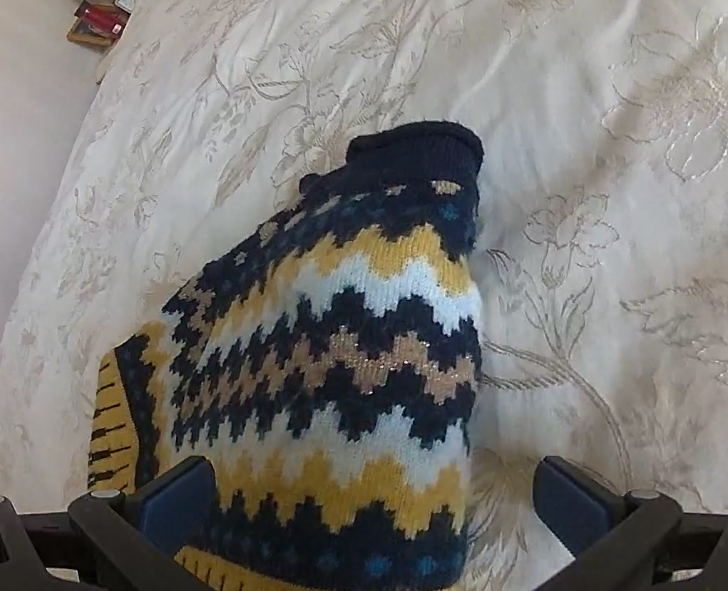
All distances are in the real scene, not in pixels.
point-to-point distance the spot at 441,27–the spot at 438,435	7.5 inches
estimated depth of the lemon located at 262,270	not in this picture
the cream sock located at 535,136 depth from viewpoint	not in view
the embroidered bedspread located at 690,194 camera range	5.0 inches
